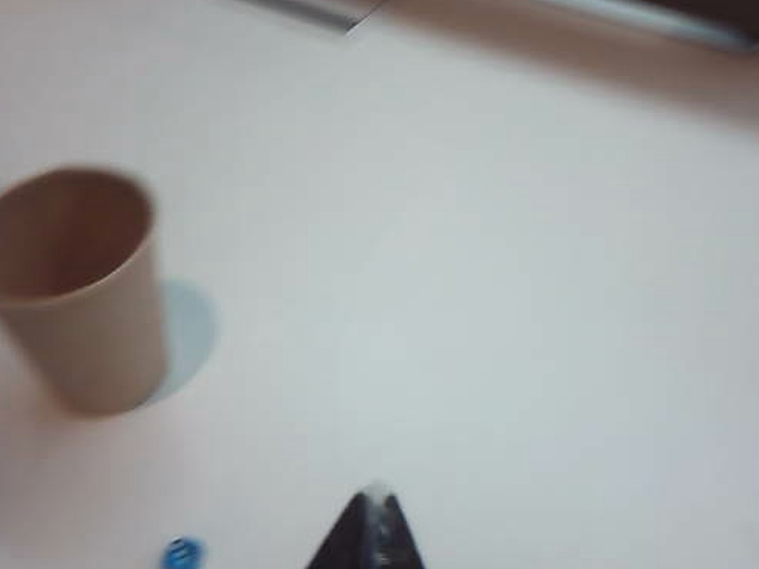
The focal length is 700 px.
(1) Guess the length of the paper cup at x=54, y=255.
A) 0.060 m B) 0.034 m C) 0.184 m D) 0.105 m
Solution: D) 0.105 m
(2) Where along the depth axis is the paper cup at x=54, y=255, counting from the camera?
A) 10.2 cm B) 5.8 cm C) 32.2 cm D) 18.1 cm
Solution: C) 32.2 cm
